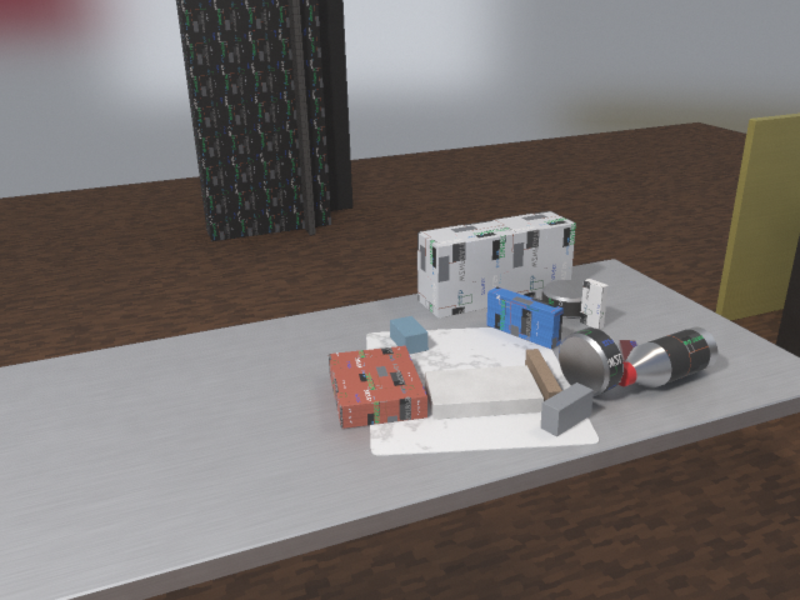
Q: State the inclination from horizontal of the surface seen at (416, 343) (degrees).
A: 90°.
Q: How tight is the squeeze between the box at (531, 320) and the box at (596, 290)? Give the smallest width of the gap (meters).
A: 0.082 m.
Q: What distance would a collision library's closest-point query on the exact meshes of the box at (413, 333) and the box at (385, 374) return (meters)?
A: 0.030 m.
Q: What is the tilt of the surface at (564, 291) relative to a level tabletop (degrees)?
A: 1°.
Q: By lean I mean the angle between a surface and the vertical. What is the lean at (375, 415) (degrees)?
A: 0°.
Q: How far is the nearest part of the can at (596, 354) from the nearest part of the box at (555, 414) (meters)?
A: 0.026 m.
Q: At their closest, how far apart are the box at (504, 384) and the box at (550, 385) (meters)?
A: 0.005 m.
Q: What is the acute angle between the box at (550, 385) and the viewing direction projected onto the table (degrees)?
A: 5°.
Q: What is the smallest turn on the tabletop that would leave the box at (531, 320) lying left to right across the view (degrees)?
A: 44°.
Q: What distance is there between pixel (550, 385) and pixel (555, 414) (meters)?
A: 0.066 m.
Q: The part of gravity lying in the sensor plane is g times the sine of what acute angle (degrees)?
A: 66°.
